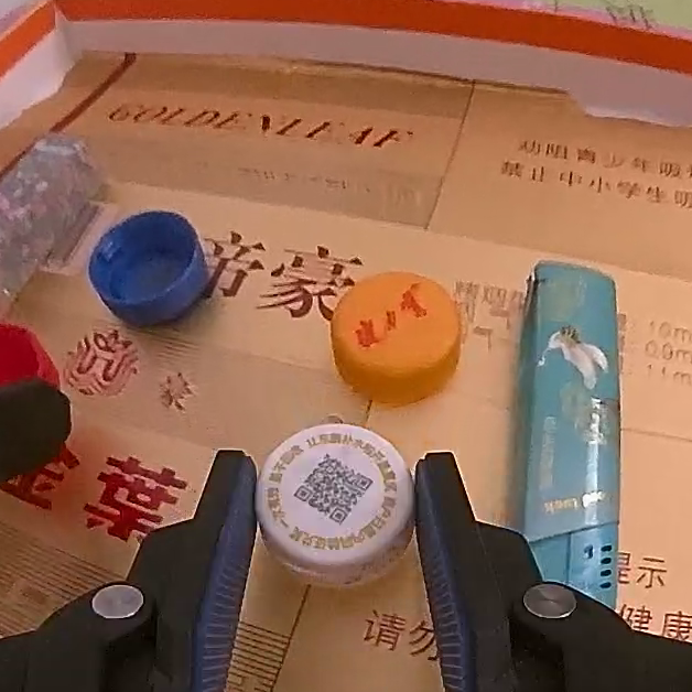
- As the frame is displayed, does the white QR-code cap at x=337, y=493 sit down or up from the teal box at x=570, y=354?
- down
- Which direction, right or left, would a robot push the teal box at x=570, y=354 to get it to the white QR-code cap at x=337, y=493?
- left
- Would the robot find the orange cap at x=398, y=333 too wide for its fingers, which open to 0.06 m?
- nope
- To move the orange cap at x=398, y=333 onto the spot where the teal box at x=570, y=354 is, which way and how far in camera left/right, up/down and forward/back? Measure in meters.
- 0.037 m right, then 0.004 m down, then 0.007 m back
